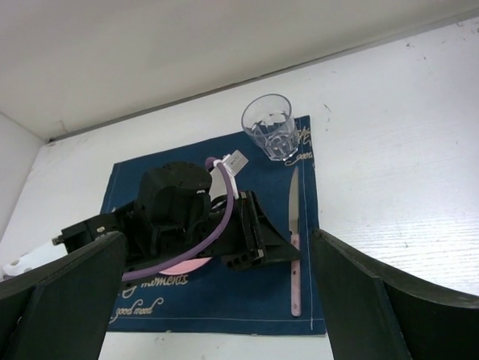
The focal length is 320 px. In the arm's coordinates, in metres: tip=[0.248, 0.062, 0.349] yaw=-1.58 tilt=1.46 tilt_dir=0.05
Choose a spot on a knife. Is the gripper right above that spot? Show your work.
Knife: pixel (293, 214)
Spot straight below the gripper: (334, 338)
Offset right in the picture: about -0.029 m
Offset up in the picture: about 0.182 m
Picture right, in the arm's axes = (cos(yaw), sin(yaw)) = (cos(-1.58), sin(-1.58)) = (-0.009, -1.000)
Picture up, in the arm's axes = (-sin(yaw), cos(yaw)) = (1.000, -0.009)
Move = offset right * picture right + offset up * picture up = -0.029 * (-0.009, -1.000) + 0.182 * (1.000, -0.009) = (0.182, 0.027) m
Goal = tip + move = (0.248, 0.062) + (0.182, 0.027) = (0.430, 0.089) m
Length of the move = sqrt(0.182^2 + 0.027^2) = 0.184 m
Lined up (within 0.02 m)? 0.184 >= 0.02, so no
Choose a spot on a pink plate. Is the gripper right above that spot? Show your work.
Pink plate: pixel (189, 266)
Spot straight below the gripper: (334, 338)
Offset right in the picture: about -0.207 m
Offset up in the picture: about 0.121 m
Picture right, in the arm's axes = (cos(yaw), sin(yaw)) = (cos(-1.58), sin(-1.58)) = (-0.009, -1.000)
Picture up, in the arm's axes = (-sin(yaw), cos(yaw)) = (1.000, -0.009)
Move = offset right * picture right + offset up * picture up = -0.207 * (-0.009, -1.000) + 0.121 * (1.000, -0.009) = (0.123, 0.206) m
Goal = tip + move = (0.248, 0.062) + (0.123, 0.206) = (0.371, 0.268) m
Length of the move = sqrt(0.123^2 + 0.206^2) = 0.240 m
Lined up (within 0.02 m)? 0.240 >= 0.02, so no
